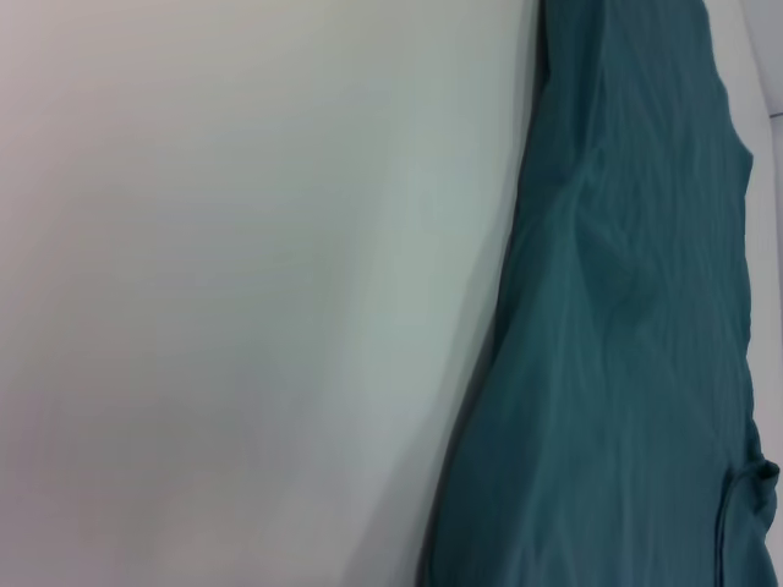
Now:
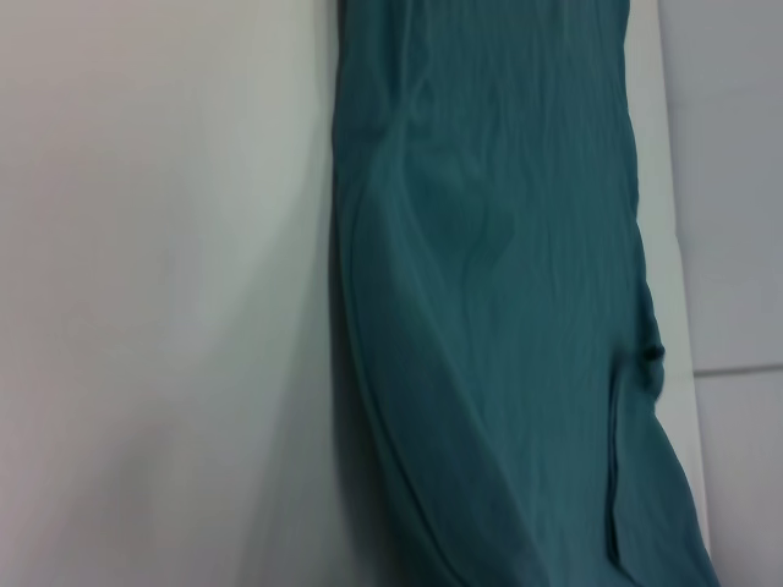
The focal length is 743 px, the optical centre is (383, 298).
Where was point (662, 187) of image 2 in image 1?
[777, 424]
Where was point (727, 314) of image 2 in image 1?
out of view
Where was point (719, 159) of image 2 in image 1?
out of view
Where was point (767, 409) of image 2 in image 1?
out of view
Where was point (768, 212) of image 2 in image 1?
out of view
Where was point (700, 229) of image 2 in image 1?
out of view
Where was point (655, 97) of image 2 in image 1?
[773, 328]
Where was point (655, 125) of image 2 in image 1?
[772, 358]
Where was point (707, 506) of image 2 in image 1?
out of view
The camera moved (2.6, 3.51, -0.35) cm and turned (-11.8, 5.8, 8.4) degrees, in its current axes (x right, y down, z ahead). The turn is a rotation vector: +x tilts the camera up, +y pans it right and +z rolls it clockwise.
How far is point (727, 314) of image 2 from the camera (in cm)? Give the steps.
Match in image 1: out of view, so can't triangulate
Estimated depth ≈ 91.3 cm
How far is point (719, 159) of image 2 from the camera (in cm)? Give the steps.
Match in image 1: out of view, so can't triangulate
Estimated depth ≈ 97.2 cm
